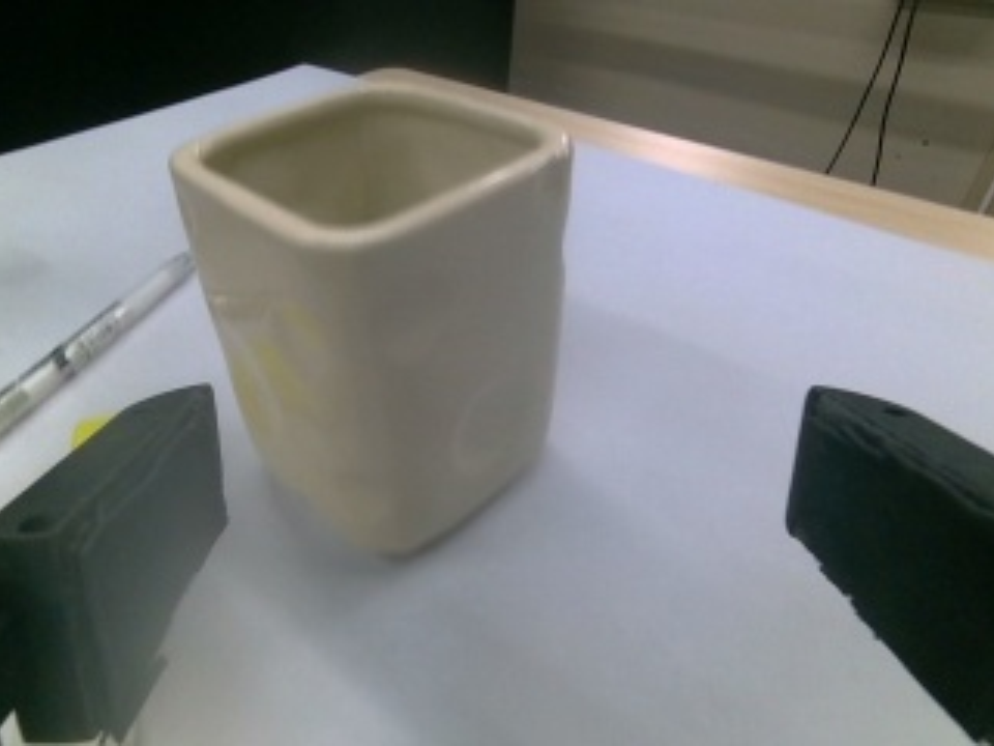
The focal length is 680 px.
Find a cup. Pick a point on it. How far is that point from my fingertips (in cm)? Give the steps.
Where the fingertips would meet: at (495, 424), depth ≈ 11.2 cm
Cup: at (436, 349), depth ≈ 15.2 cm
Ahead = object depth - fingertip depth = 15.2 - 11.2 = 4.0 cm
Right of the fingertips ≈ -1.0 cm
Down from the fingertips ≈ -1.4 cm
Total distance = √(ahead² + right² + down²) = √(4.0² + (-1.0)² + (-1.4)²) = 4.4 cm
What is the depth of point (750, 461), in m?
0.221
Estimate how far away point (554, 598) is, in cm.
18.5
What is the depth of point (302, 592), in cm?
19.0
